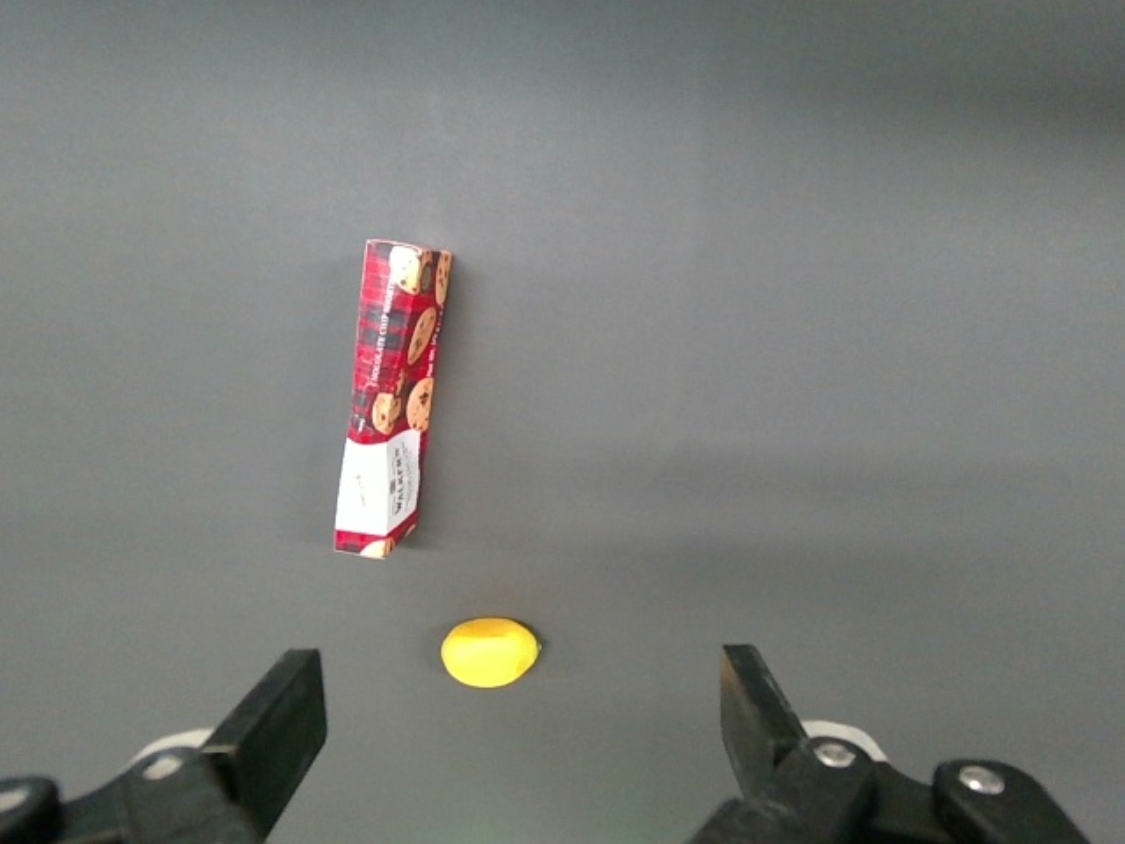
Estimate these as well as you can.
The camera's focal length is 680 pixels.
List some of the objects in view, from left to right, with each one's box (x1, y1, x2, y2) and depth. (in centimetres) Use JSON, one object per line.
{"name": "red cookie box", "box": [334, 239, 452, 557], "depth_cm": 46.2}
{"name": "yellow lemon", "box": [441, 617, 540, 688], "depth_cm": 56.7}

